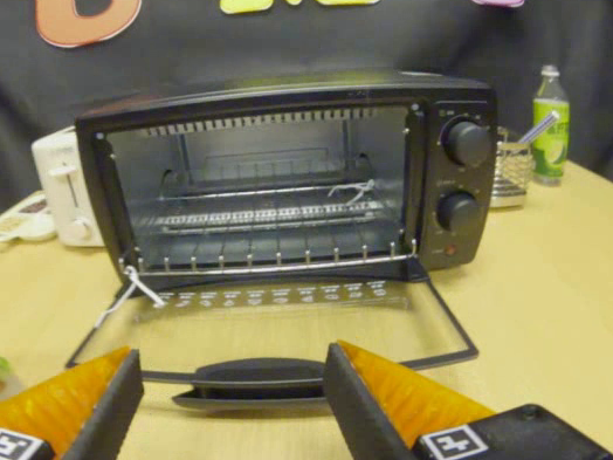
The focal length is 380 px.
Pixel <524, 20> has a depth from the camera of 26.0 in.
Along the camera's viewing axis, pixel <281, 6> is 26.1 in out.
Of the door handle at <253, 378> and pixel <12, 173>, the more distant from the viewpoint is pixel <12, 173>.
